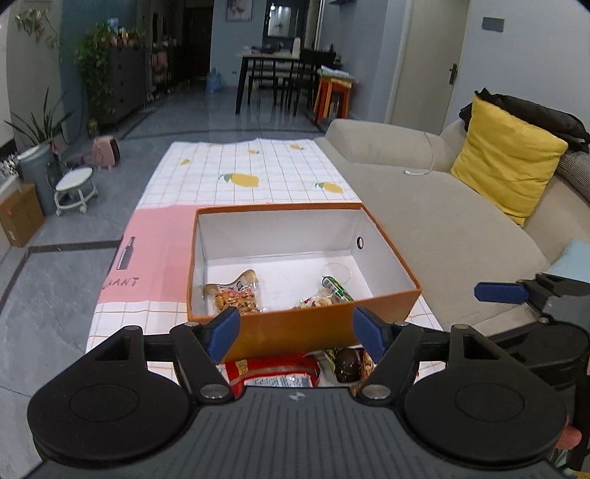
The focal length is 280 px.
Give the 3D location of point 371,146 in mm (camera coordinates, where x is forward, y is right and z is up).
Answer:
(1011, 297, 398)

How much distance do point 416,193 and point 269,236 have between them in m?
0.551

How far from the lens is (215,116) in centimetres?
279.2

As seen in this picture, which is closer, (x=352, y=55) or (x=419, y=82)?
(x=419, y=82)

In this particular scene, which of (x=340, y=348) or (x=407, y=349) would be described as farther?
(x=340, y=348)

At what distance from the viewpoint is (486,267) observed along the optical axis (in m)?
0.567

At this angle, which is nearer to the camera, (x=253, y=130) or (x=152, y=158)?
(x=152, y=158)

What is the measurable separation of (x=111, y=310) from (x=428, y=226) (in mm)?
739

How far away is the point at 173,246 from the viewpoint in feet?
1.656

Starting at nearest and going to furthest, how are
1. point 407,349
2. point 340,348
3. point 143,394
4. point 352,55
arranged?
point 143,394, point 407,349, point 340,348, point 352,55

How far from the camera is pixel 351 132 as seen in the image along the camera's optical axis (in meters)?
1.038

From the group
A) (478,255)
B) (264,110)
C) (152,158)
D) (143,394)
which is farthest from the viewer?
(264,110)

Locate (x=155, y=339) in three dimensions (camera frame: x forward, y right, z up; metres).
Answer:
(0.085, -0.050, -0.033)

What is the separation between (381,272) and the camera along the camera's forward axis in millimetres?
436

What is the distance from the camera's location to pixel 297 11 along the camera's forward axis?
11.519 ft

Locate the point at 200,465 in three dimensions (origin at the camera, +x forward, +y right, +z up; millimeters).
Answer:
(37, -18, -40)

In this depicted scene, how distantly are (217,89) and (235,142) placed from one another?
105.73 inches

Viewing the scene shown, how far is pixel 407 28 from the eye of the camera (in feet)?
5.781

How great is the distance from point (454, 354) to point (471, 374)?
0.042 feet

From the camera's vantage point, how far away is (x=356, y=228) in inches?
20.06

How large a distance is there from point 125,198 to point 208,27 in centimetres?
472.6

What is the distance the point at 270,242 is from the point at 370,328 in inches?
15.25

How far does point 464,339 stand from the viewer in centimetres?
8.1
